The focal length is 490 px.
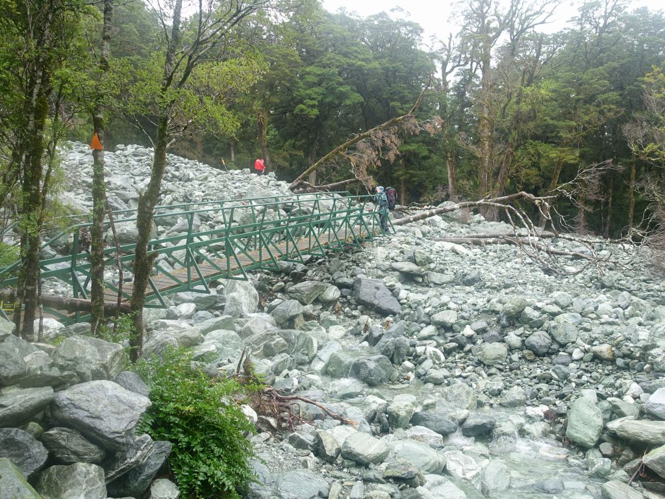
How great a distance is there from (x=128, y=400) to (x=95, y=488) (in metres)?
0.54

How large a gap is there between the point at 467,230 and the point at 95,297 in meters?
13.2

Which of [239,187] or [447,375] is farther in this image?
[239,187]

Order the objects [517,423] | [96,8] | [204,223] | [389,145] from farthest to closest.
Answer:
[389,145], [204,223], [517,423], [96,8]

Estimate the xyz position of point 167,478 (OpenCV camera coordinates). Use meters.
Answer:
(-1.19, 1.65, 3.56)

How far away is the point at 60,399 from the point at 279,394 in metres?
2.96

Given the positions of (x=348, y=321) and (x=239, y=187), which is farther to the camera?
(x=239, y=187)

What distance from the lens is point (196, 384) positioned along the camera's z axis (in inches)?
156

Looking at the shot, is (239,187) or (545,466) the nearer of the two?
(545,466)

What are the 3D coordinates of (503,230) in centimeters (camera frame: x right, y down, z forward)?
(561, -61, 1619)

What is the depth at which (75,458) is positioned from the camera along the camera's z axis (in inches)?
119

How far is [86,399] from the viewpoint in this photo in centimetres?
316

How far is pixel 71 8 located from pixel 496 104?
20.8m

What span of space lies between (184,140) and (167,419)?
2414 cm

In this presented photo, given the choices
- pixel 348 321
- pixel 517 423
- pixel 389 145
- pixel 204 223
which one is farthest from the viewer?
pixel 389 145

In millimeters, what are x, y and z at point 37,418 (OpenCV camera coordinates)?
(-1857, 1063, 3111)

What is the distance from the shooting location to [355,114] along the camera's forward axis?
27609mm

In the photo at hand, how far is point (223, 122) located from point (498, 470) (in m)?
4.41

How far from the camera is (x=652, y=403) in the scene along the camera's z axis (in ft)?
18.4

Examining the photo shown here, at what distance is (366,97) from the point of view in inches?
1061

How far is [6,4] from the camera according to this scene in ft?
13.0

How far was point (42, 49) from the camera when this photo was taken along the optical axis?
4039 mm

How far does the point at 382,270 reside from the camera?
1139 cm
